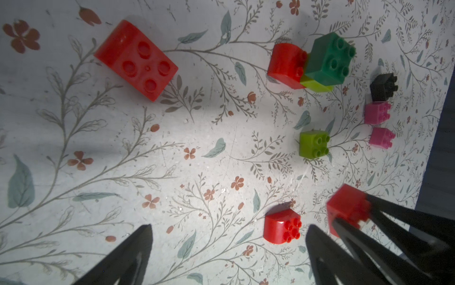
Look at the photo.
Prompt: Please report the up or down distance, in the wrist camera image, between the gripper's pointing line and the dark green brick @ (330,59). (Unit: cm) Tell me briefly.
Response: Jog 8.6 centimetres up.

Prompt: How far should the hand move laterally to line up with the dark green brick @ (330,59) (cm)? Tell me briefly.
Response: Probably 9.0 centimetres to the right.

Prompt: does the tool need to go right to center on the rounded red brick @ (282,227)
Yes or no?
Response: yes

Prompt: Is the dark green brick @ (330,59) still farther away than 7 centimetres along the line the tool tip is pointing? Yes or no?
Response: yes

